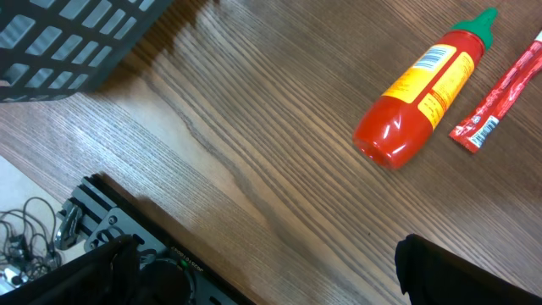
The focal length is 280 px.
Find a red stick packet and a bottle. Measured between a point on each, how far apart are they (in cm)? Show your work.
Red stick packet: at (475, 127), depth ≈ 28.8 cm
Bottle: at (398, 124), depth ≈ 25.1 cm
Gap in the image plane ≈ 10.0 cm
Depth gap = 28.8 - 25.1 = 3.7 cm
Total distance = √(gap in the image plane² + depth gap²) = √(10.0² + 3.7²) = 10.7 cm
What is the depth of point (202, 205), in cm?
32.5
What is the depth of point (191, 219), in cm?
32.8
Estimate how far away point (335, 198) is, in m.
0.32
